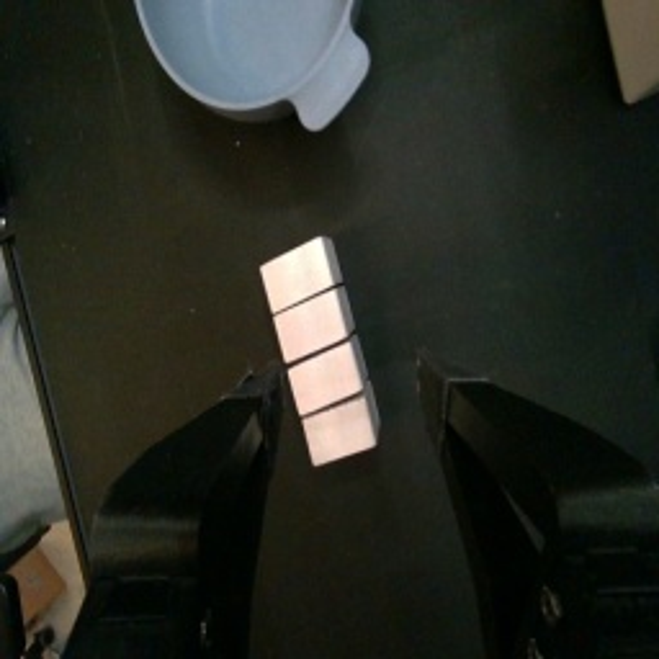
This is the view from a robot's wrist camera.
Is the gap between the camera and the bowl at [253, 57] smaller than 60 centimetres? Reply YES or NO.
=> YES
Is the white sushi roll at [328, 377] less than 30 centimetres out from the lens? Reply YES or NO.
=> YES
Does the spot at [119, 21] lie beyond 60 centimetres of the camera? Reply YES or NO.
=> NO
The spot at [281, 78] is how far from the camera?
=> about 25.5 centimetres
